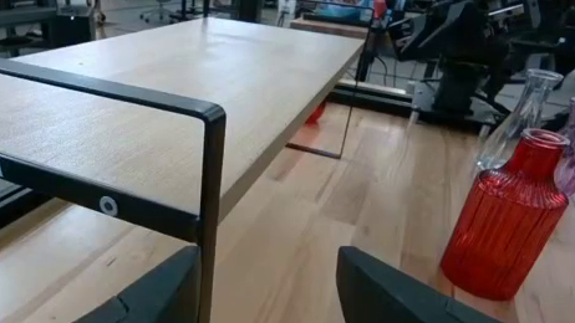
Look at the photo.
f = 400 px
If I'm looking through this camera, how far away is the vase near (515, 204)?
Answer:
Close to 27.8 centimetres.
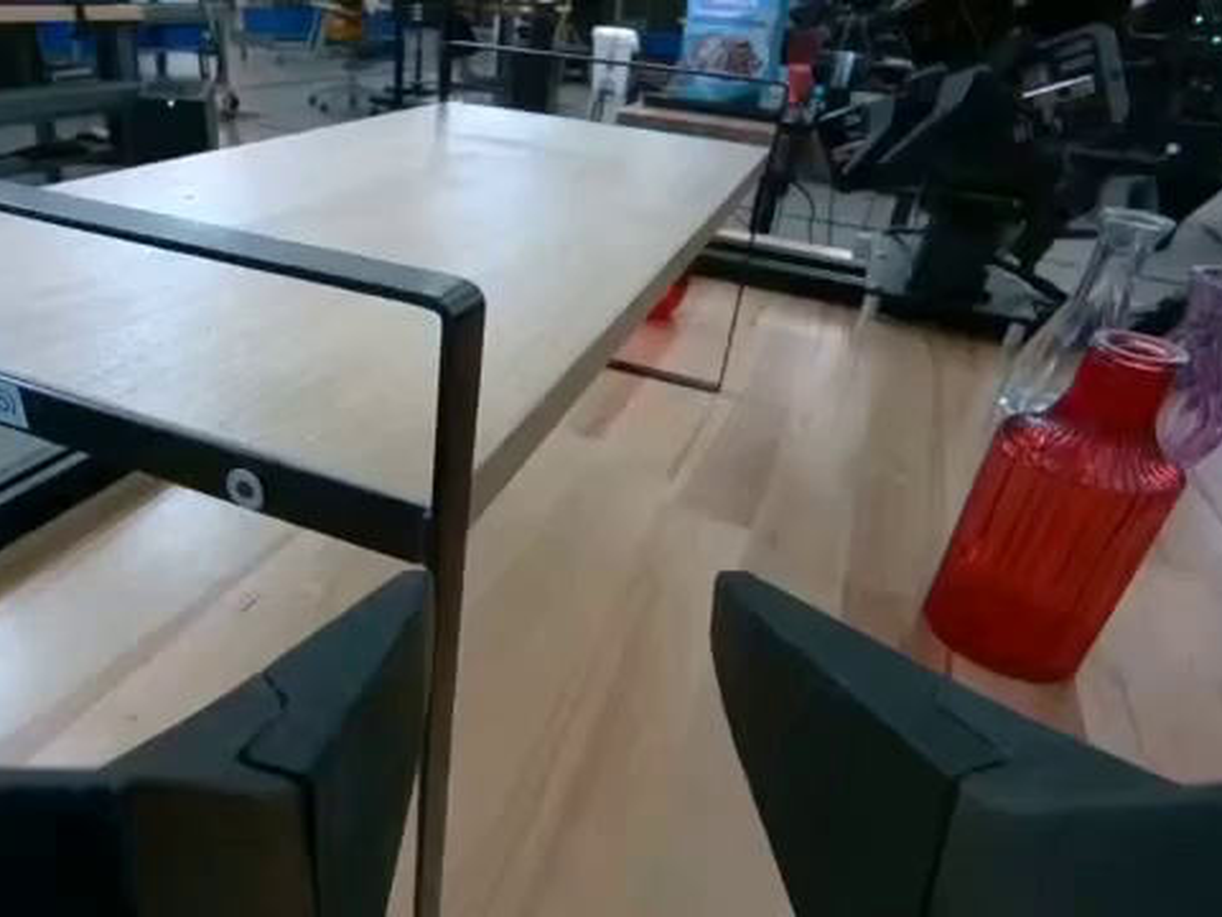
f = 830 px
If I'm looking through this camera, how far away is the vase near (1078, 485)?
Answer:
Close to 27.8 centimetres.
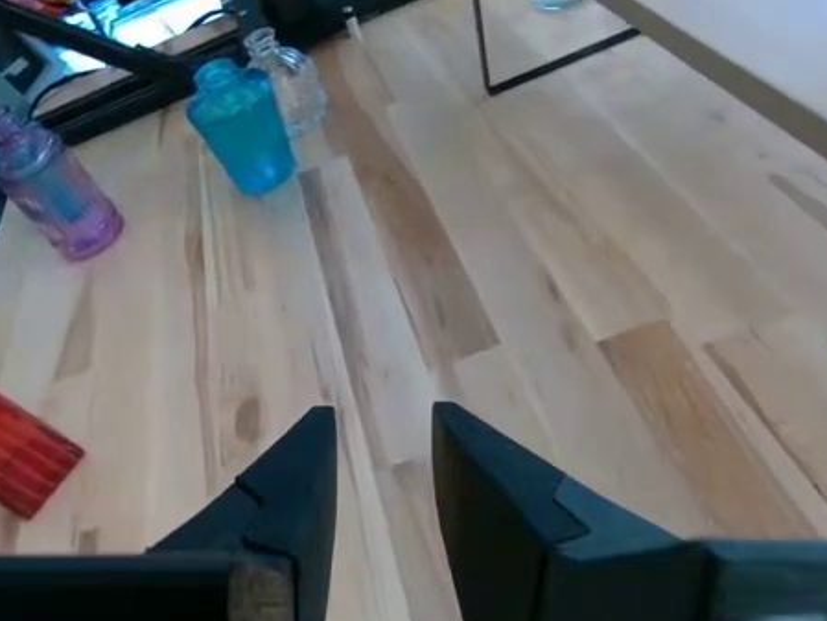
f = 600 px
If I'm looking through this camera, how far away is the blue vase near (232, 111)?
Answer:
Close to 44.5 centimetres.
